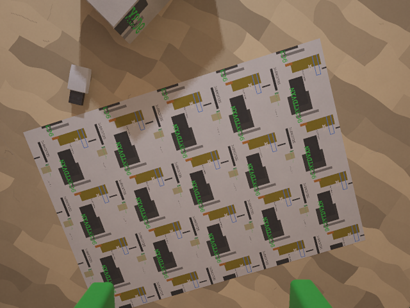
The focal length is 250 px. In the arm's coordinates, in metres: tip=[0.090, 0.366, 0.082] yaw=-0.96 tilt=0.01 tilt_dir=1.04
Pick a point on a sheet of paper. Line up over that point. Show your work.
Sheet of paper: pixel (203, 178)
Spot straight below the gripper: (202, 186)
Offset right in the image ~ 0.002 m
Offset up in the image ~ 0.007 m
Image right, in the arm's axes = (cos(yaw), sin(yaw)) = (cos(-0.96), sin(-0.96)) = (0.574, -0.819)
Image up, in the arm's axes = (-sin(yaw), cos(yaw)) = (0.819, 0.574)
Move = offset right * image right + offset up * image up = 0.002 * (0.574, -0.819) + 0.007 * (0.819, 0.574) = (0.007, 0.002) m
Goal = tip + move = (0.090, 0.366) + (0.007, 0.002) = (0.097, 0.368) m
Distance to move = sqrt(0.007**2 + 0.002**2) = 0.007 m
Lined up already (within 0.02 m)? 0.007 < 0.02, so yes
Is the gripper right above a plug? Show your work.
Plug: pixel (79, 84)
Spot straight below the gripper: (202, 186)
Offset right in the image ~ -0.112 m
Offset up in the image ~ 0.098 m
Image right, in the arm's axes = (cos(yaw), sin(yaw)) = (cos(-0.96), sin(-0.96)) = (0.574, -0.819)
Image up, in the arm's axes = (-sin(yaw), cos(yaw)) = (0.819, 0.574)
Move = offset right * image right + offset up * image up = -0.112 * (0.574, -0.819) + 0.098 * (0.819, 0.574) = (0.016, 0.148) m
Goal = tip + move = (0.090, 0.366) + (0.016, 0.148) = (0.106, 0.514) m
Distance to move = sqrt(0.016**2 + 0.148**2) = 0.149 m
Lined up (within 0.02 m)? 0.149 >= 0.02, so no
